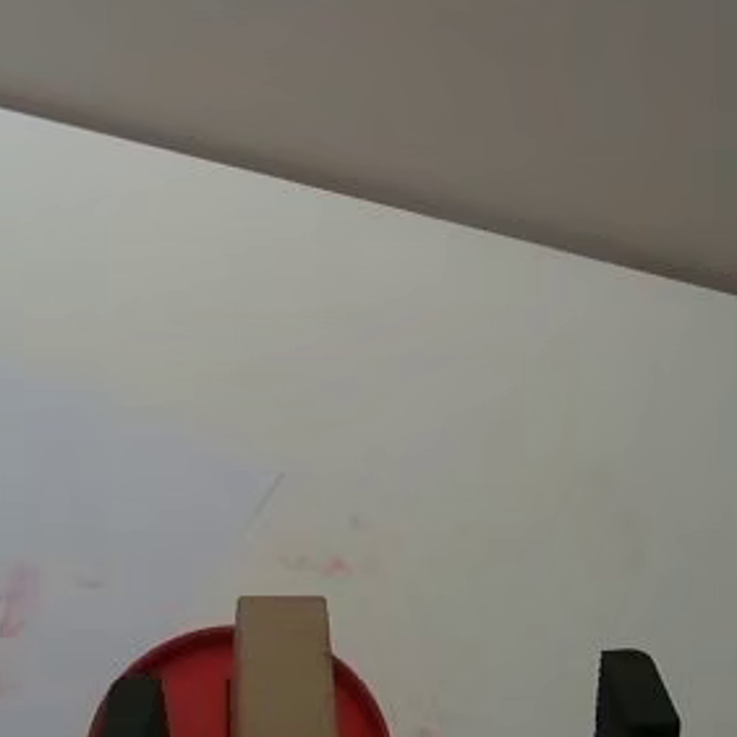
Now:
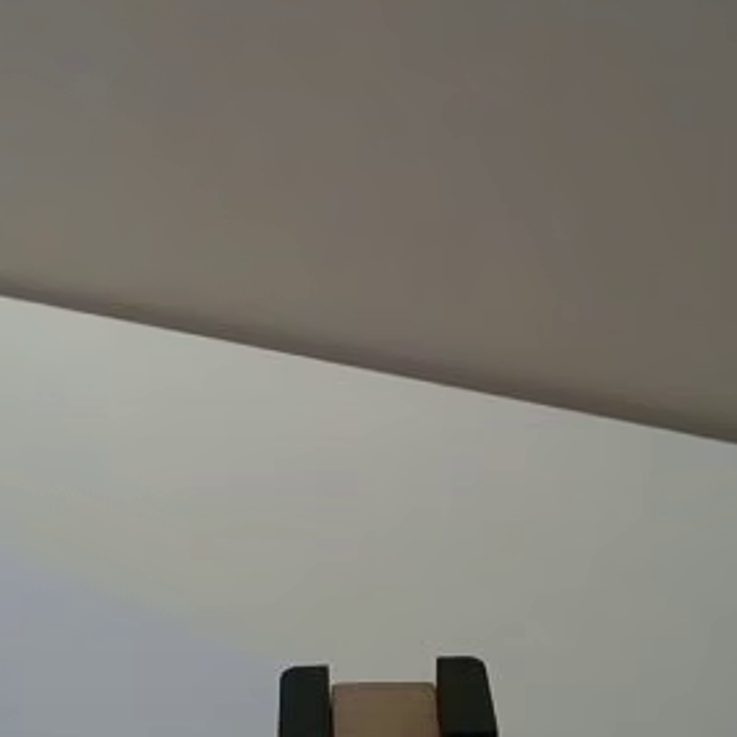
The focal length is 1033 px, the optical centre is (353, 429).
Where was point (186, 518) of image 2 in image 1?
[44, 283]
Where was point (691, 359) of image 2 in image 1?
[551, 172]
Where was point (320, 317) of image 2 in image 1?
[198, 112]
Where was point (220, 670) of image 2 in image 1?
[62, 413]
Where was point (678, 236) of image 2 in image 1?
[542, 41]
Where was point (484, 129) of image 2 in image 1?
out of view
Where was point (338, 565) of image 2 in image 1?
[189, 333]
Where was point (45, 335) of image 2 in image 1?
out of view
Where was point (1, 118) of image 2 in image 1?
out of view
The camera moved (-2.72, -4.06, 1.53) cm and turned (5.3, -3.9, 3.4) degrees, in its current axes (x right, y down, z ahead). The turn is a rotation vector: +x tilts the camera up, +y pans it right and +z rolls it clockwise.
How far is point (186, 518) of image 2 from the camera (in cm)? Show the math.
In image 1: (44, 283)
Lens distortion: small
With the camera's turn undone = (44, 283) rotated by (-5.3, 3.9, -3.4) degrees = (116, 397)
Disparity in y = 397 - 518 = -121 px
Pixels from centre = 397 - 429 = -32 px
Depth = (focal length * move down - pixels from centre * move ahead) / disparity = (1033 * (-4.06) - (-32) * 1.53) / (-121) = (-4193.98 - (-48.96)) / (-121) = -4145.02 / (-121) = 34.3 cm
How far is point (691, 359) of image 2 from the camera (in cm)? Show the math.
In image 1: (551, 172)
Lens distortion: small
With the camera's turn undone = (551, 172) rotated by (-5.3, 3.9, -3.4) degrees = (608, 255)
Disparity in y = 255 - 359 = -104 px
Pixels from centre = 255 - 429 = -174 px
Depth = (focal length * move down - pixels from centre * move ahead) / disparity = (1033 * (-4.06) - (-174) * 1.53) / (-104) = (-4193.98 - (-266.22)) / (-104) = -3927.76 / (-104) = 37.8 cm
